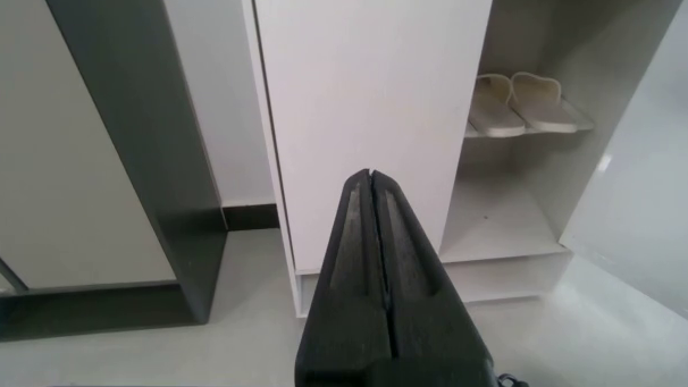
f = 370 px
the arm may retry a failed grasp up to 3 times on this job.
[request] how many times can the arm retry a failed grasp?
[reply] it can retry a failed grasp up to 3 times.
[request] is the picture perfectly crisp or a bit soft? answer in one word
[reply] soft
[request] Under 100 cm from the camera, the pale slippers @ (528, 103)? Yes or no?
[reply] yes
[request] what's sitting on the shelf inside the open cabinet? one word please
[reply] slippers
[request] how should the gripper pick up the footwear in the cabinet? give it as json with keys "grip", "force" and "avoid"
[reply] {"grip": "pinch one by the edge of its upper strap", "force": "gentle", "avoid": "bumping the shelf or the open door"}
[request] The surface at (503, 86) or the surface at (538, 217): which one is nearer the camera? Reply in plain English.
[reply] The surface at (503, 86) is closer.
